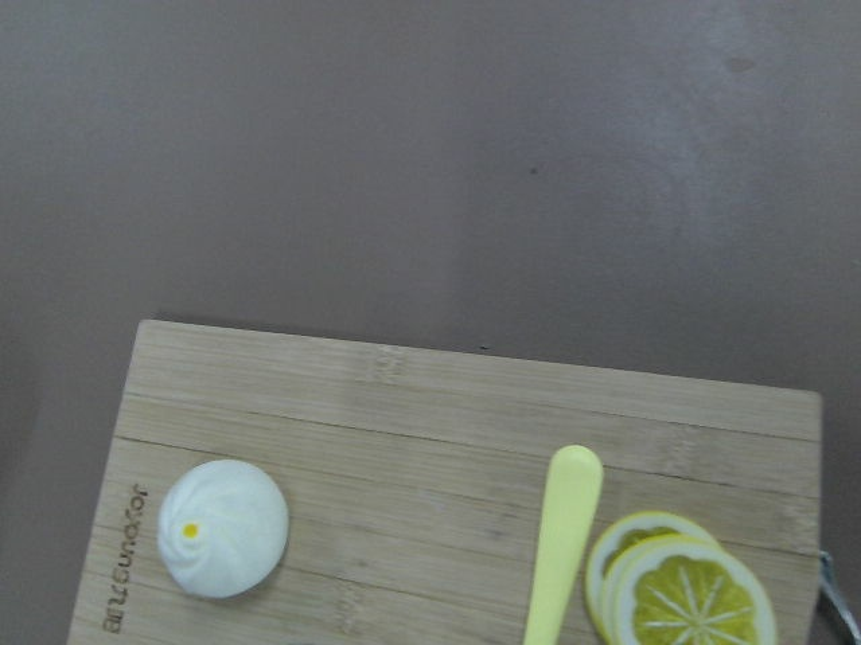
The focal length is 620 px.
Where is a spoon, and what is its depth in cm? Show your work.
Location: (575, 470)
Endpoints: (538, 543), (583, 550)
Span in the image = sqrt((583 - 538)^2 + (550 - 543)^2) = 46 px
Physical span: about 1.8 cm
Distance from the camera = focal length * physical span / span in the image = 620 * 1.8 / 46 = 24.3 cm
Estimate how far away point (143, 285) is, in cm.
36.0
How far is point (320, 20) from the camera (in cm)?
37.0
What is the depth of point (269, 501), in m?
0.279
